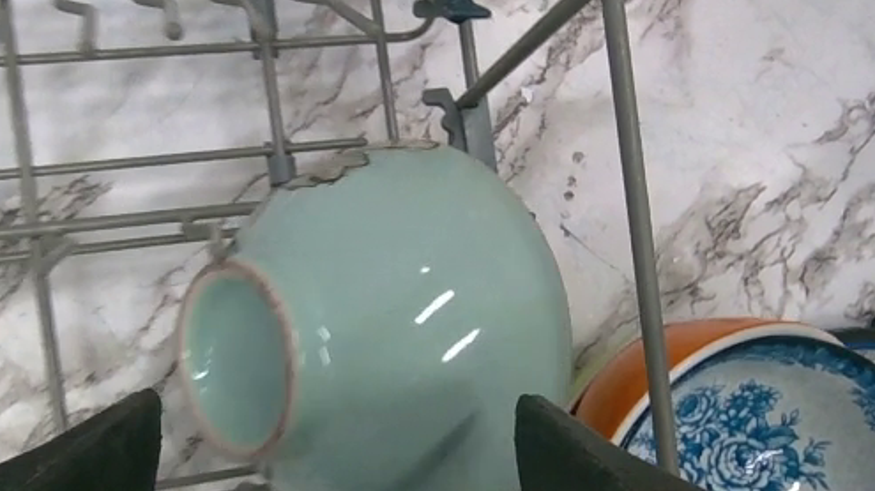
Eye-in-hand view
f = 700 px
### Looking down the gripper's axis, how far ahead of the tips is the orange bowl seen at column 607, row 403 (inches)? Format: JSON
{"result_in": 2.0}

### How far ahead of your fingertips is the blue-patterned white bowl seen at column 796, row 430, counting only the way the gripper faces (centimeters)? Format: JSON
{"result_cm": 5.7}

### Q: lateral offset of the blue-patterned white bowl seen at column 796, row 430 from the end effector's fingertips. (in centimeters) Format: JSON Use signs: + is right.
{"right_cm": 17.2}

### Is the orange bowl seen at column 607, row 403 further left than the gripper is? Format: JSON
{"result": false}

